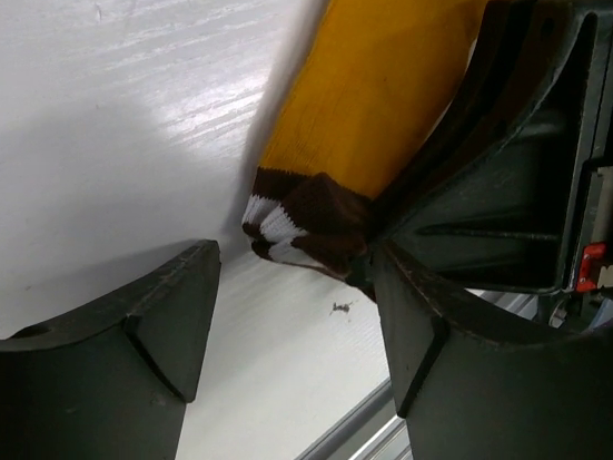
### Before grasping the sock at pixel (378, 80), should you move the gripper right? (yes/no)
Yes.

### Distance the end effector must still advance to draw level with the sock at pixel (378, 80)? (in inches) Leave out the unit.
2.5

